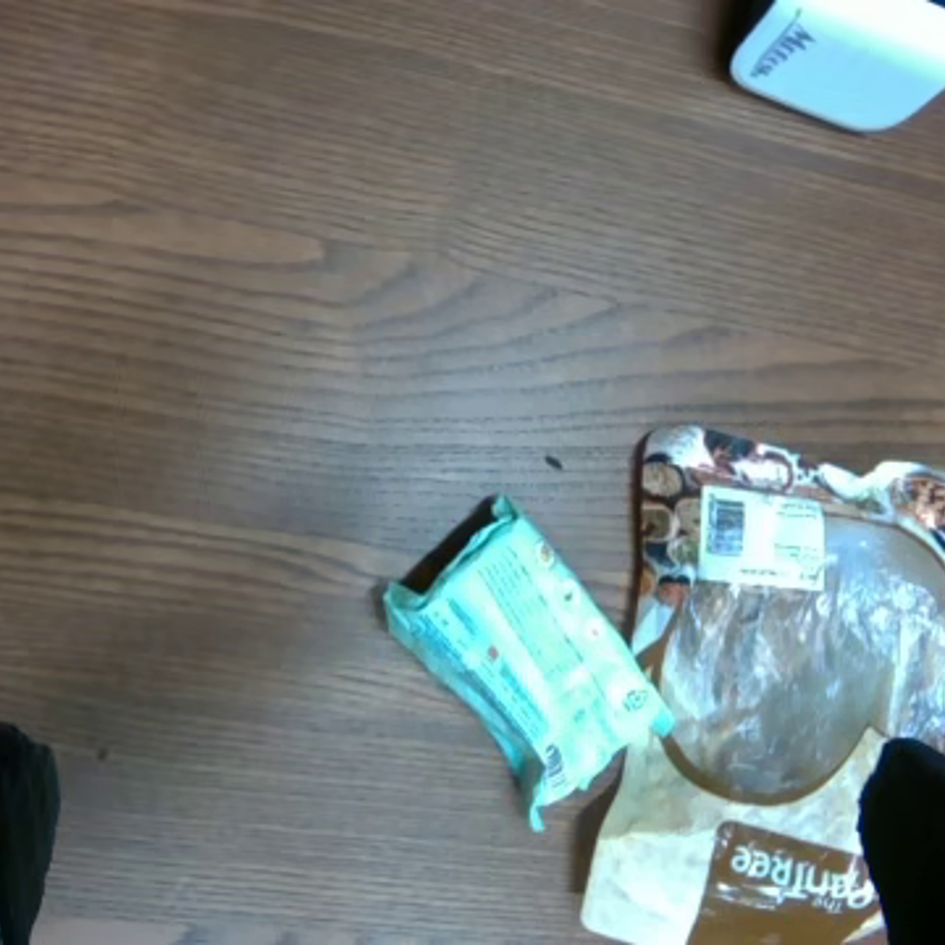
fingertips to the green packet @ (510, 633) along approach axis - 0.207 metres
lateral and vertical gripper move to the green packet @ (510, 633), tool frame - Right 0.023 metres, down 0.135 metres
